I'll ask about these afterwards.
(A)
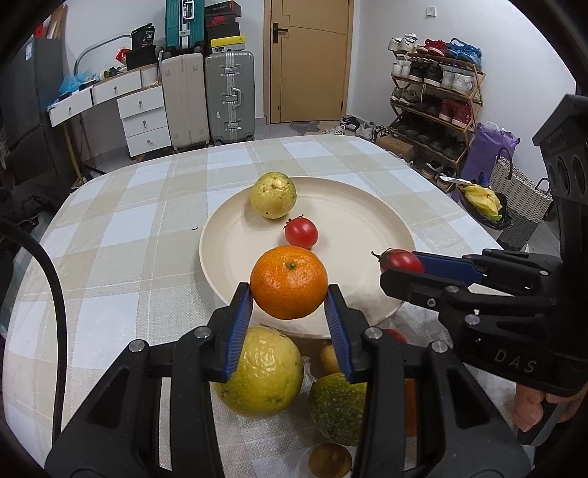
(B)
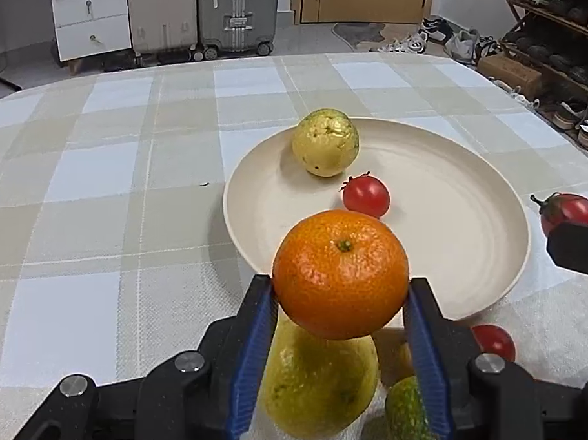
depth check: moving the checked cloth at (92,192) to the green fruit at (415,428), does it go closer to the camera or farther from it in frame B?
closer
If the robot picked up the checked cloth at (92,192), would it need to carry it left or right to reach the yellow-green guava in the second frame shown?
right
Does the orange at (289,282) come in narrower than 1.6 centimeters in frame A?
No.
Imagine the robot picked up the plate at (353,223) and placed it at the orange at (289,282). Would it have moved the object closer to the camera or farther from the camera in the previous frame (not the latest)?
closer
